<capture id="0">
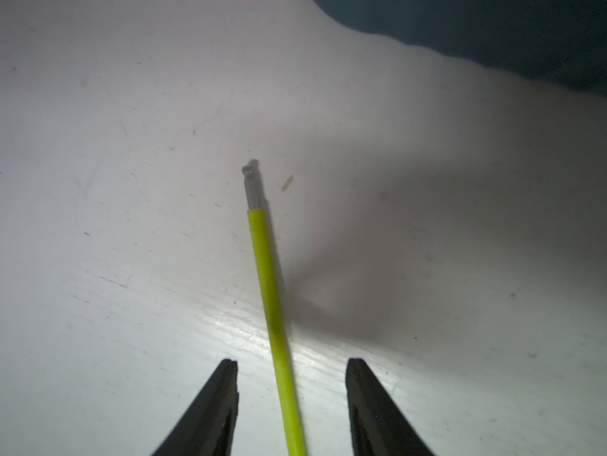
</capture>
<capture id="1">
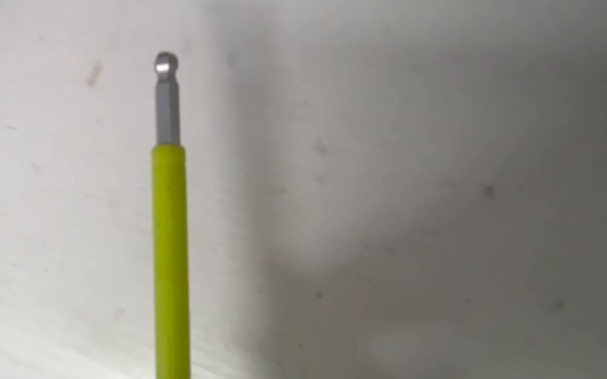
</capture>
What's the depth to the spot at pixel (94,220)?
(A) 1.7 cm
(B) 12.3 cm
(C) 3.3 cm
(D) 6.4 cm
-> B
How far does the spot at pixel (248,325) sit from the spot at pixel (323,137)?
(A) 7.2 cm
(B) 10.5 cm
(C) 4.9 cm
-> C
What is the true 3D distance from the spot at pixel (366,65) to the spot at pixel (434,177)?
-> 2.8 cm
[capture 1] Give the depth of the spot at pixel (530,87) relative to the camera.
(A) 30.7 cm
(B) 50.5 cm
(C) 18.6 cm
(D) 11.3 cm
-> D
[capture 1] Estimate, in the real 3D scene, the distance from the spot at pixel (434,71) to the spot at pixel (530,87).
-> 1.8 cm
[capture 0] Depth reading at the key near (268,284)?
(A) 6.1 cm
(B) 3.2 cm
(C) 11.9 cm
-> C
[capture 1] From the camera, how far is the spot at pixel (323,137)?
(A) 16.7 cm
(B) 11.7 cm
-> B
